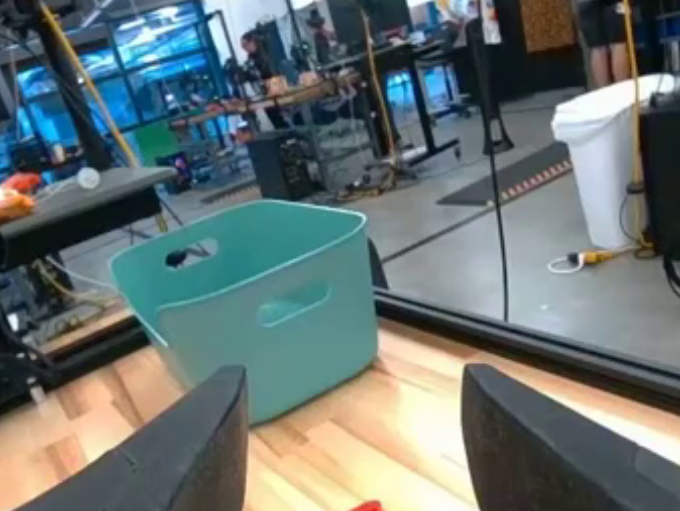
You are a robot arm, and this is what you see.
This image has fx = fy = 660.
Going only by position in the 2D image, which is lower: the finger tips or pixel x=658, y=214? The finger tips.
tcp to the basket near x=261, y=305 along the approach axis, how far 33.5 centimeters.
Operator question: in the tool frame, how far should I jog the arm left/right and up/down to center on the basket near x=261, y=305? Left by 3.8 centimeters / down by 13.0 centimeters.
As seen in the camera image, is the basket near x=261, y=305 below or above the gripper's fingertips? Above.
